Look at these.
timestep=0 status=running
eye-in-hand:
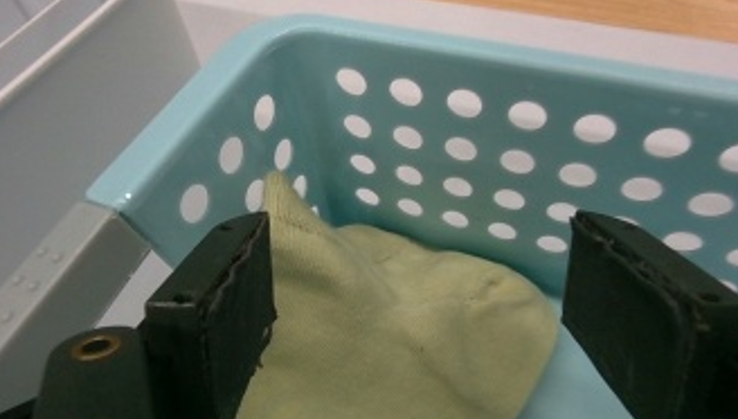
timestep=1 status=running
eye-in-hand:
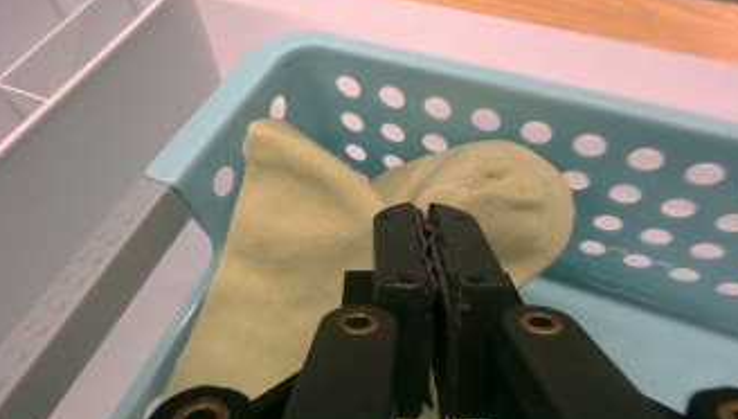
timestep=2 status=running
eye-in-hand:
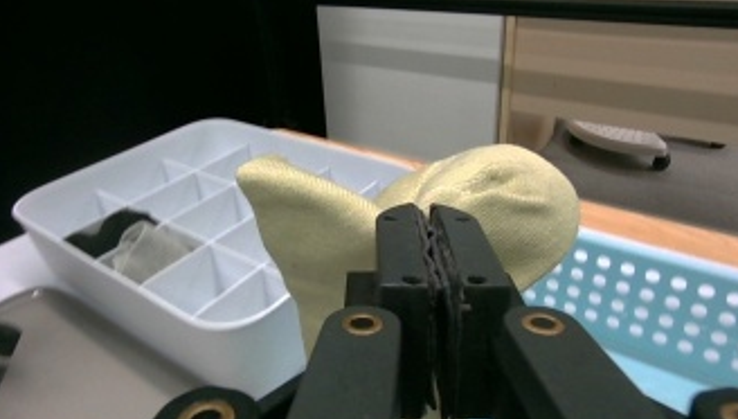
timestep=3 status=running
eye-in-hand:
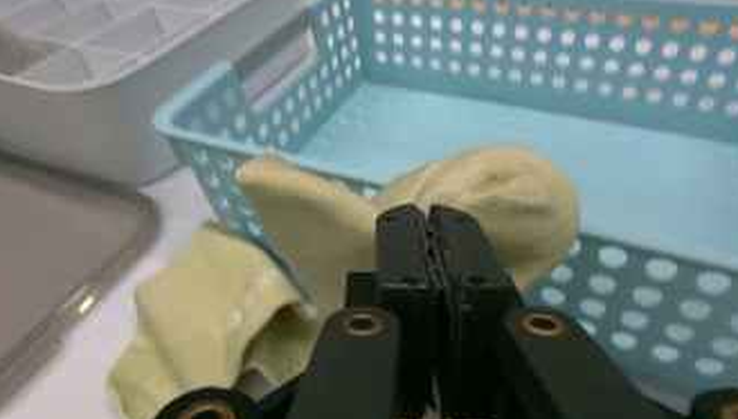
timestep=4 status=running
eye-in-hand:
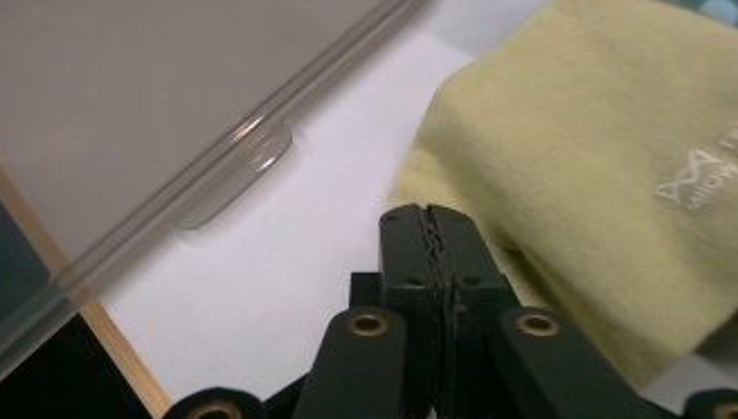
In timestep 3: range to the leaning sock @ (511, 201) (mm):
111
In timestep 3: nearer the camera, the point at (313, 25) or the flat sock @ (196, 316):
flat sock @ (196, 316)
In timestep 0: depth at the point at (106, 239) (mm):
92
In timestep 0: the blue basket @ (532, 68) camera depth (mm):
104
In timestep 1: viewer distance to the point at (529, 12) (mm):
310
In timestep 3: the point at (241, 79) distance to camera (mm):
272
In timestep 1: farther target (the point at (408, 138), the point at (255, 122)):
point at (408, 138)
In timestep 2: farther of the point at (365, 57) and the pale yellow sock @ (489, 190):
point at (365, 57)
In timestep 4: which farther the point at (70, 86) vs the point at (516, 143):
point at (70, 86)
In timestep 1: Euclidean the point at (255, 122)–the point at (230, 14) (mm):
198
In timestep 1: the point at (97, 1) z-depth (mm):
223
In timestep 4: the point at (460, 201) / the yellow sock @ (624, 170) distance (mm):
34
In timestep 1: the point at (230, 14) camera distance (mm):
302
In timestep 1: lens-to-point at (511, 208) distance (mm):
123
